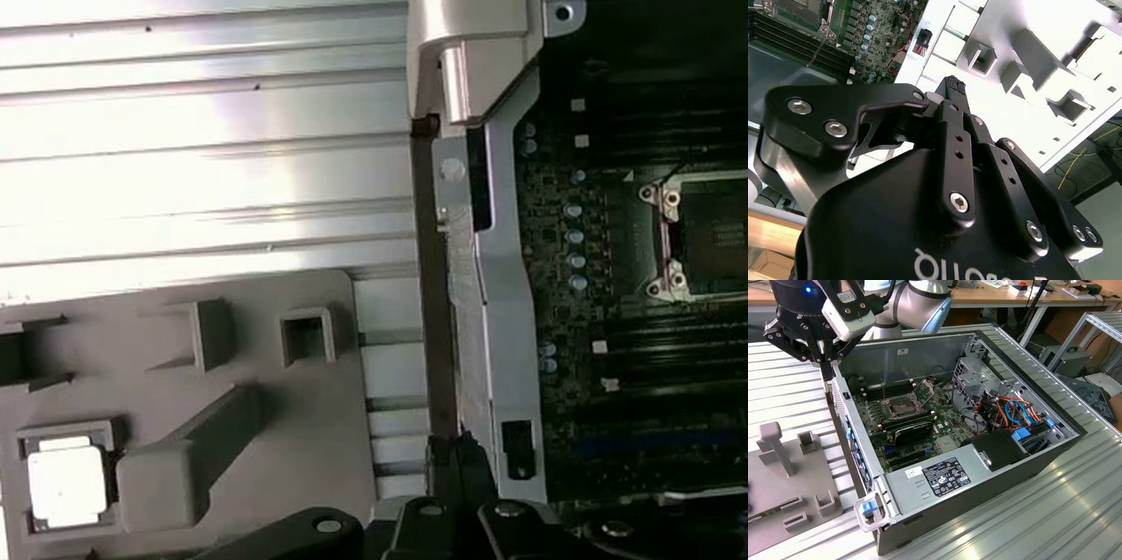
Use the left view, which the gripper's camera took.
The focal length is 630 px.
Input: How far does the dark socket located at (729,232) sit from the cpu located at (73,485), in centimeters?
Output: 40.2 centimeters.
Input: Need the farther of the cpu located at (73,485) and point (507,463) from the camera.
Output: The cpu located at (73,485).
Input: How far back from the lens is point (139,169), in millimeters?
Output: 381 millimeters.
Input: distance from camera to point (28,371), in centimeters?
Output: 38.1 centimeters.
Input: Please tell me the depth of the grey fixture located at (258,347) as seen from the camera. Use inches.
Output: 14.8 inches.
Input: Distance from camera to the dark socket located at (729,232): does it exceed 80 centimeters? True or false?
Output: False.
